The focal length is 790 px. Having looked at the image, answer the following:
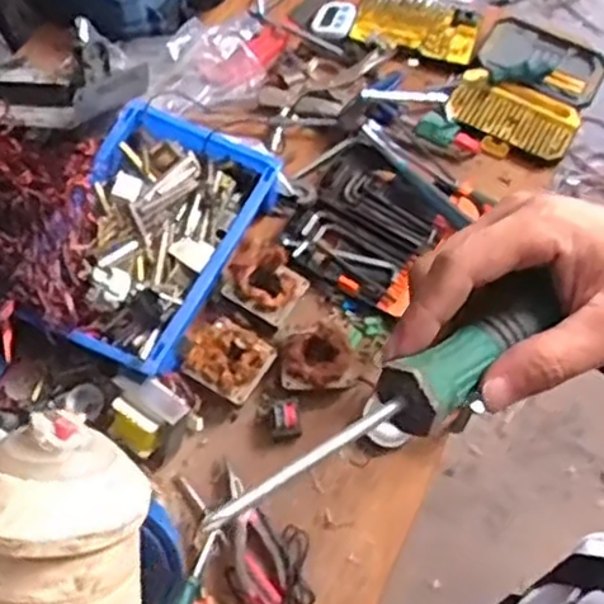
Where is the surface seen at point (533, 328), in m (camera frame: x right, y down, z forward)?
(0.091, 0.010, 0.304)

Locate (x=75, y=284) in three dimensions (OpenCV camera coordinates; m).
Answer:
(-0.257, -0.021, 0.925)

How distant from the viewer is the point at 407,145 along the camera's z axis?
1.12 metres

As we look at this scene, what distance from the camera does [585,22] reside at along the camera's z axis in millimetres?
2635

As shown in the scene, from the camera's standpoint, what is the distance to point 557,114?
1163mm

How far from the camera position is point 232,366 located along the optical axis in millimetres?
928

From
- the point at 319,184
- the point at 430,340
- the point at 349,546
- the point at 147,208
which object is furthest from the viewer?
the point at 319,184

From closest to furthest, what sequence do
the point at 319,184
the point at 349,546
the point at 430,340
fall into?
1. the point at 430,340
2. the point at 349,546
3. the point at 319,184

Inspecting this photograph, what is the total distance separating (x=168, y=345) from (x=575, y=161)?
5.281 ft

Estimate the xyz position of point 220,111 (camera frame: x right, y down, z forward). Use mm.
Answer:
(-117, -275, 1128)

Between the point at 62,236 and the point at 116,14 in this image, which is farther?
the point at 116,14

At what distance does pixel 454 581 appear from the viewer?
1.55 meters

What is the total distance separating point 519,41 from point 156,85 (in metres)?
0.57

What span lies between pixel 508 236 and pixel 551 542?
143.5cm

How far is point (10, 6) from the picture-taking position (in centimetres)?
131.3

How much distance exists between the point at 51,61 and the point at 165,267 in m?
0.51

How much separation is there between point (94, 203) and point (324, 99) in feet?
1.27

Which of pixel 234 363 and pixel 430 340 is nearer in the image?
pixel 430 340

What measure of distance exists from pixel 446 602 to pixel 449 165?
882 millimetres

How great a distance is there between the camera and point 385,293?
99.9 centimetres

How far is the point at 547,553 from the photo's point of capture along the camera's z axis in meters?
1.56

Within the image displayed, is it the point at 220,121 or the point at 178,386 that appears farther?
the point at 220,121

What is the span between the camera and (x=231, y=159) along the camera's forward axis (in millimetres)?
1028
